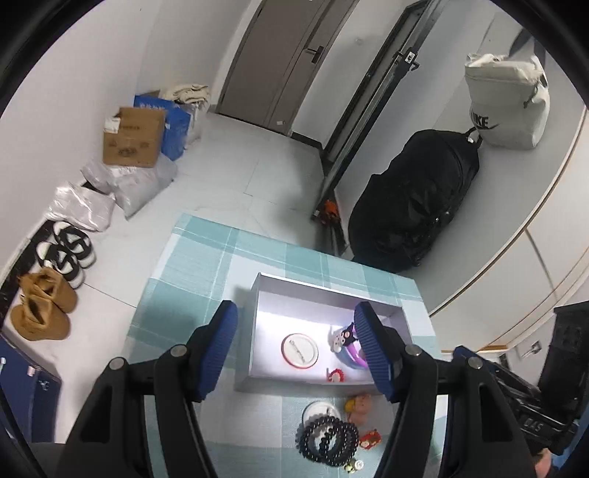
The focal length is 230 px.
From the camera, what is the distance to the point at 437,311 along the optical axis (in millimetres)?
503

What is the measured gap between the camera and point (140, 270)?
630mm

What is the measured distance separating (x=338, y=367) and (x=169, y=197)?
1.001 meters

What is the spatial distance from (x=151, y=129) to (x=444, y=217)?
104.5 cm

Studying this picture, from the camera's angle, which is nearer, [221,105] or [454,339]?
[454,339]

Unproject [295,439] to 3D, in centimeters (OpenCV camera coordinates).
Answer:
(0.1, 17.6, 15.6)

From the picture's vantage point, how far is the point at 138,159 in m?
0.736

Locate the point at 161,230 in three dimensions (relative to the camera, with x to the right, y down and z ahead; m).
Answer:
(-0.519, -0.077, 0.776)

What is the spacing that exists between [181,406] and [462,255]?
598mm

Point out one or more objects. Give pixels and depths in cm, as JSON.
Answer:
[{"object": "cardboard box", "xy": [134, 136], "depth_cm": 66.2}, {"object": "blue box", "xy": [177, 125], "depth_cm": 92.2}, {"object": "black bag", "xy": [416, 206], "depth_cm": 47.2}, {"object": "little red charm", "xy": [335, 375], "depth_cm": 21.1}, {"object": "shallow grey box", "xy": [258, 291], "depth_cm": 19.1}, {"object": "small cartoon charm", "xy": [342, 336], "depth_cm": 23.5}]

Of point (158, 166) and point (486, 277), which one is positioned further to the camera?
point (158, 166)

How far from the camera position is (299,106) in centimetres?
201.4

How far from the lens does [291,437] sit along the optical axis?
15.6cm

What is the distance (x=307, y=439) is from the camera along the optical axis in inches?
6.05

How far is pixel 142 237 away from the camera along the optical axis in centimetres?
71.5

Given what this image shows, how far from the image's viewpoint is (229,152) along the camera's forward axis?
4.769 feet

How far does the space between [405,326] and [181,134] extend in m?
1.313

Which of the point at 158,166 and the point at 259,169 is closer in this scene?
the point at 158,166
